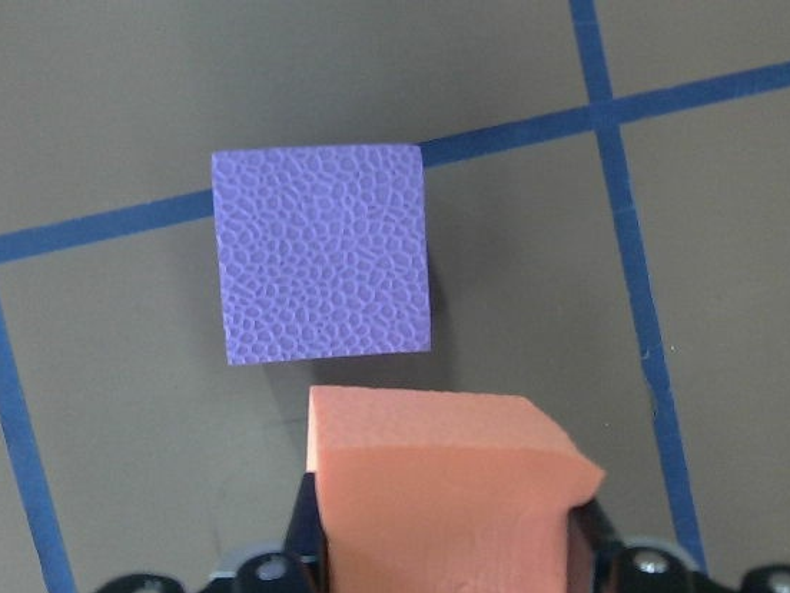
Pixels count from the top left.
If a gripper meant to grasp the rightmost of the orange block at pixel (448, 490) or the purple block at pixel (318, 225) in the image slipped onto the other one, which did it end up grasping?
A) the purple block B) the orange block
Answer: A
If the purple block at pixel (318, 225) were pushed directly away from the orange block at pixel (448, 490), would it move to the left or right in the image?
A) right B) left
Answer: B
